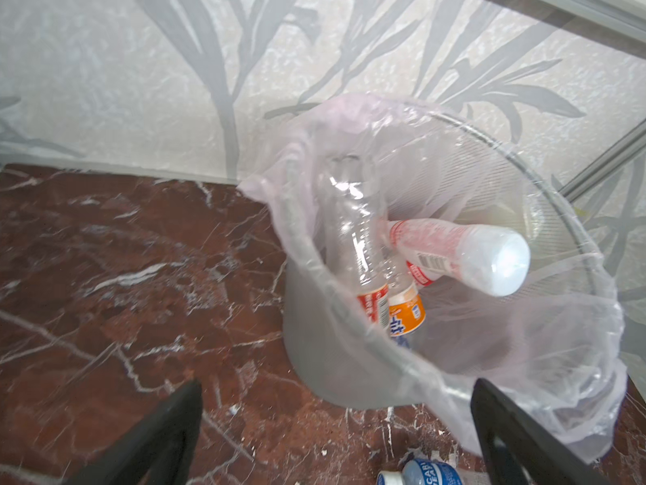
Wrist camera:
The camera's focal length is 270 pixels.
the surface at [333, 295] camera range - 14.4 cm
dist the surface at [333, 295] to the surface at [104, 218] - 46.2 cm
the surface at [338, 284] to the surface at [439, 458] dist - 36.7 cm
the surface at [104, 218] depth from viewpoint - 44.3 cm
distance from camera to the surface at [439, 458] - 36.5 cm
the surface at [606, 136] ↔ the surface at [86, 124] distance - 99.1 cm
